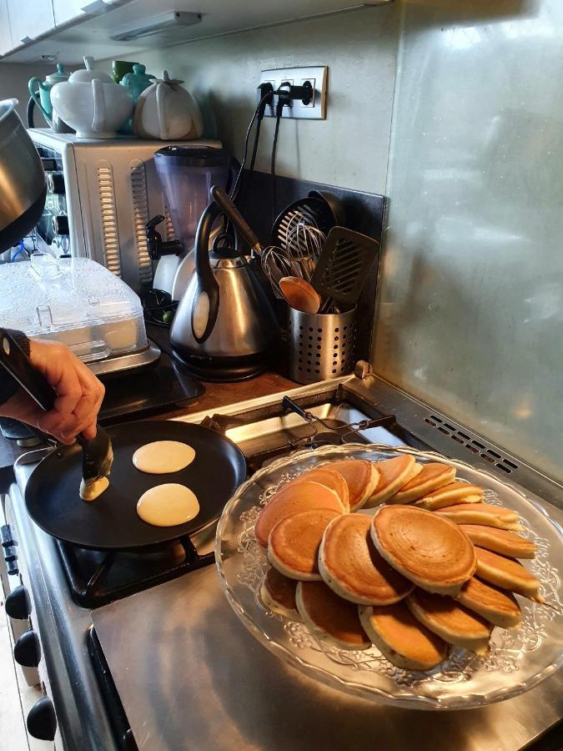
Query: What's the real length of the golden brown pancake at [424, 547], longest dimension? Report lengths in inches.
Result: 3.7 inches.
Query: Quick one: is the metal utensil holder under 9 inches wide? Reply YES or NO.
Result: YES.
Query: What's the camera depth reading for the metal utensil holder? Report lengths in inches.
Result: 43.5 inches.
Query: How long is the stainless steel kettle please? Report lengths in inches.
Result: 10.3 inches.
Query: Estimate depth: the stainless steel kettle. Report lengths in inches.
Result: 44.3 inches.
